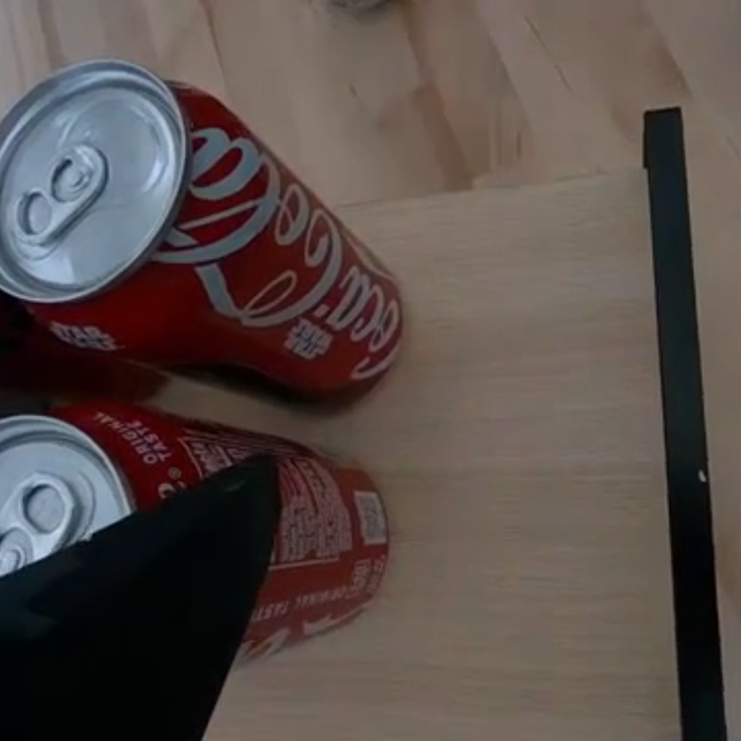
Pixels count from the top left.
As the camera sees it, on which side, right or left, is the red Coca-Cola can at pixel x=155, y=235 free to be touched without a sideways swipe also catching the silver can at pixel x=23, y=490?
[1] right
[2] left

[1]

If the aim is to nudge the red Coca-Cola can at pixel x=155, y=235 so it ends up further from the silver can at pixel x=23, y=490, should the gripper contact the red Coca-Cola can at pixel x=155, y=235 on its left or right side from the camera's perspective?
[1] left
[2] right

[1]

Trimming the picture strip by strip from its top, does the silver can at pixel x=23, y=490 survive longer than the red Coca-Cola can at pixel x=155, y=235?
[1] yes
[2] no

[1]

